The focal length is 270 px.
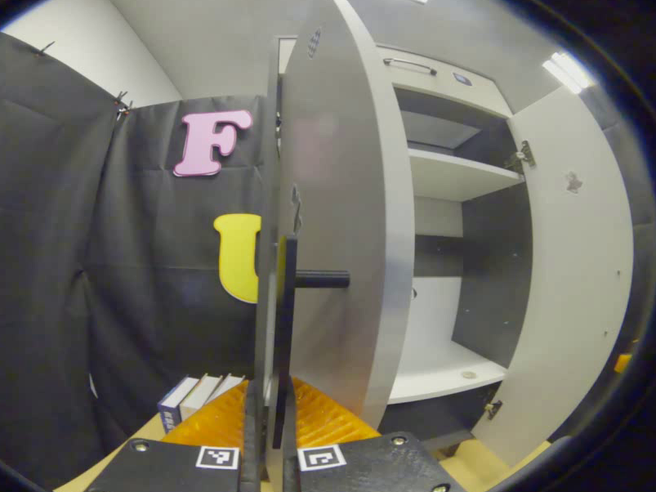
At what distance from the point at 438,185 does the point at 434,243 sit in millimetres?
192

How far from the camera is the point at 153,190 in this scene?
0.756 meters

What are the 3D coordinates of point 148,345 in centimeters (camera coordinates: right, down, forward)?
(-63.2, 42.1, 72.0)

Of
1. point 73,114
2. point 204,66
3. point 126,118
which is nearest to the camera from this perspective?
point 73,114

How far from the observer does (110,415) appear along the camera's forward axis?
1.972ft

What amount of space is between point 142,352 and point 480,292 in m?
1.129

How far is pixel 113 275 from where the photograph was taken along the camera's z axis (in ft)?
2.228

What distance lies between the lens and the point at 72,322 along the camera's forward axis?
19.83 inches

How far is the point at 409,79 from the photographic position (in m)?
0.389

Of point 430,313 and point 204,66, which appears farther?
point 204,66

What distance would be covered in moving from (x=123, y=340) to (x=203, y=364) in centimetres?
32.5

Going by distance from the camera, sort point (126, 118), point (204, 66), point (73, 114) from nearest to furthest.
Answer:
point (73, 114), point (126, 118), point (204, 66)

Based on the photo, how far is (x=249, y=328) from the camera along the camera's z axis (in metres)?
0.810

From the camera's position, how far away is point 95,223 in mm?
654

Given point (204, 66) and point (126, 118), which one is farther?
point (204, 66)

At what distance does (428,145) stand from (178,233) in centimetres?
85.8

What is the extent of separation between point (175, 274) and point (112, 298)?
28.1cm

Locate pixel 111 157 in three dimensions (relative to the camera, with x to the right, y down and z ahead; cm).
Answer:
(-79.2, -40.6, 68.5)

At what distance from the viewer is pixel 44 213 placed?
1.372ft

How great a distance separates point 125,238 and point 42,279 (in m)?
0.354

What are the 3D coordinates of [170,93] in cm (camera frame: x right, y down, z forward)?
(-120.0, -148.9, 153.3)

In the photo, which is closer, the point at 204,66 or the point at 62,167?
the point at 62,167

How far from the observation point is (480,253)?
61.2 centimetres
